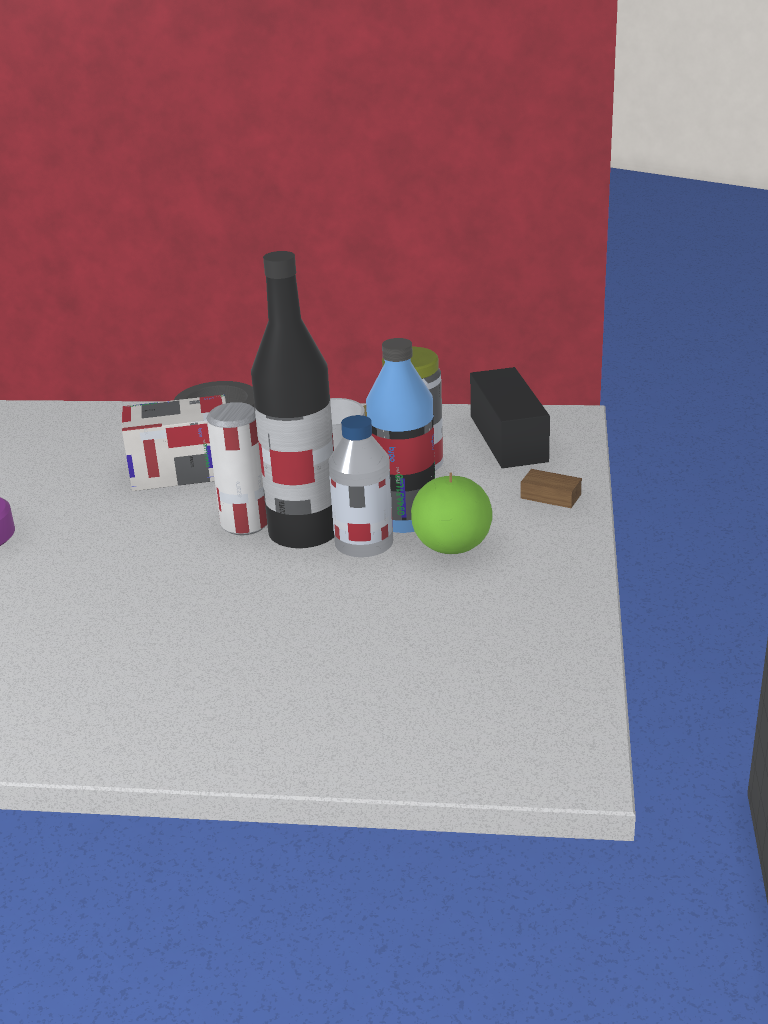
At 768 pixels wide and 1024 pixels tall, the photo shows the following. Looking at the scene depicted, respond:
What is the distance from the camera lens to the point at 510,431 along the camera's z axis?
142.0 cm

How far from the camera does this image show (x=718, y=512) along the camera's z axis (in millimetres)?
2571

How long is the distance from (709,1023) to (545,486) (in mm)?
707

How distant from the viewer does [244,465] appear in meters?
1.298

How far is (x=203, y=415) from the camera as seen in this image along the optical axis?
142.1 centimetres

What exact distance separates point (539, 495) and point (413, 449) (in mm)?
168

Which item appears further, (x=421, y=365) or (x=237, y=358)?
(x=237, y=358)

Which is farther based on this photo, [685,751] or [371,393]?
[685,751]

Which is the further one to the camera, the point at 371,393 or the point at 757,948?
the point at 757,948

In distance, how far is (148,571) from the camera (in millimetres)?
1290

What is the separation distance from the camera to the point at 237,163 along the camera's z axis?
182.7 centimetres

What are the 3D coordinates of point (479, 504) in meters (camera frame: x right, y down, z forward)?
(0.094, -0.007, 1.255)

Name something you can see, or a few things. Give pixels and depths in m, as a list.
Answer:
- block (550,488): 1.359 m

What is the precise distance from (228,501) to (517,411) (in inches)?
13.69

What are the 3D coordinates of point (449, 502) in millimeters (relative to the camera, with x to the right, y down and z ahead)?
(64, -9, 1246)

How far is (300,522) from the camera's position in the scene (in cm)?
129.9

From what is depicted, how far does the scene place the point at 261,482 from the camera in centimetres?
132.2

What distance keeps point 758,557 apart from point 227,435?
4.747 ft
